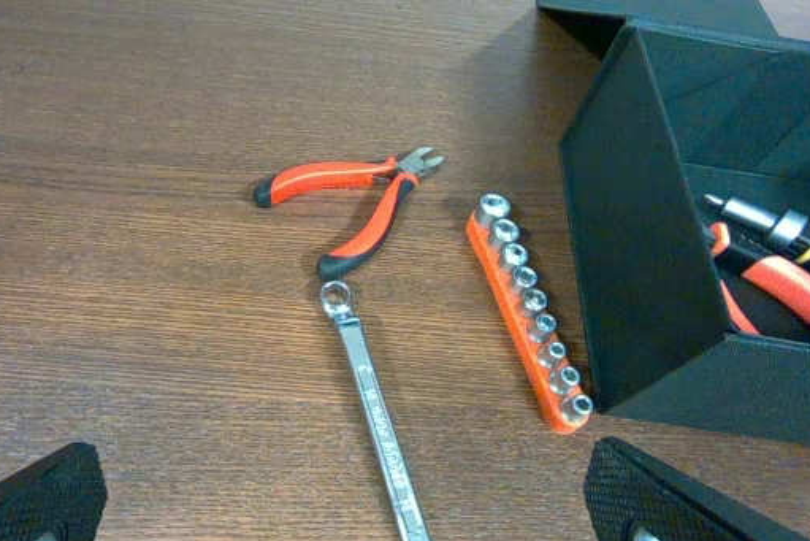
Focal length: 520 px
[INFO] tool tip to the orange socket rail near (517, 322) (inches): 6.6
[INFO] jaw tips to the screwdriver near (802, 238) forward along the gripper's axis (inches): 7.3
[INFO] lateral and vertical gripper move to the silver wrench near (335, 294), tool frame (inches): left: 0.2, down: 1.6
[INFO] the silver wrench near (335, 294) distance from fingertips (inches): 6.2
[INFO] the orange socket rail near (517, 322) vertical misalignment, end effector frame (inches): down: 1.9
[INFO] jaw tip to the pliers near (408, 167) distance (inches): 8.7
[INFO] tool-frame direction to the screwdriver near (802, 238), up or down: down
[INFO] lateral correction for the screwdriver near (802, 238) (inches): right: 9.6
